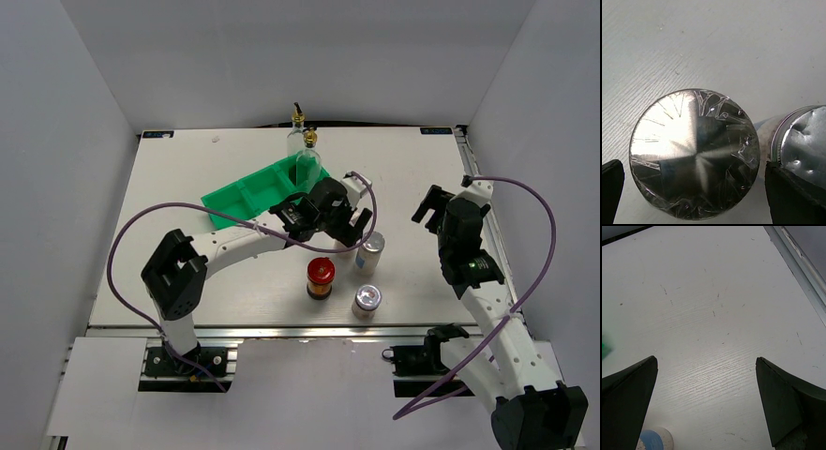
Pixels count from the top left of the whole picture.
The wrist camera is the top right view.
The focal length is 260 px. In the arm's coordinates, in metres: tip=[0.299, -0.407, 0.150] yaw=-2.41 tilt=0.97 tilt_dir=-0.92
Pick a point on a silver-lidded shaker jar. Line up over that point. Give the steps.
Silver-lidded shaker jar: pixel (694, 153)
Going straight down, the gripper lands at: (693, 166)
Error right in the picture ≈ 0.000 m
Error up in the picture ≈ 0.007 m
Picture right, in the arm's axes = (cos(yaw), sin(yaw)) = (cos(-2.41), sin(-2.41)) = (-0.744, -0.668)
Picture up, in the arm's axes = (-sin(yaw), cos(yaw)) = (0.668, -0.744)
Move = error right × picture right + error up × picture up = 0.000 × (-0.744, -0.668) + 0.007 × (0.668, -0.744) = (0.005, -0.005) m
Target = tip + move = (0.299, -0.407) + (0.005, -0.005) = (0.304, -0.412) m
Length of the move = √(0.005² + (-0.005)²) = 0.007 m
Lined up before the move (within 0.02 m)? 0.007 < 0.02, so yes
